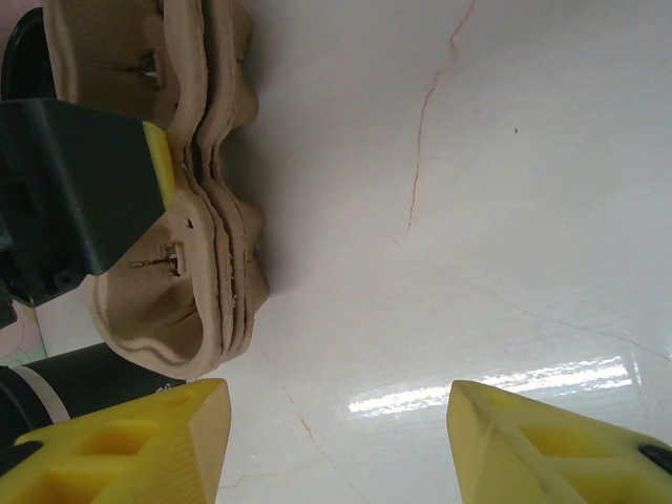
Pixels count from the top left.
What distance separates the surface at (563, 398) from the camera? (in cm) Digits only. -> 18.4
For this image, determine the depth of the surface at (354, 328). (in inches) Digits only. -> 9.1
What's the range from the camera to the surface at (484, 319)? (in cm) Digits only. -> 19.5
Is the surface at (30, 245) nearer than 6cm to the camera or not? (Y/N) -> N
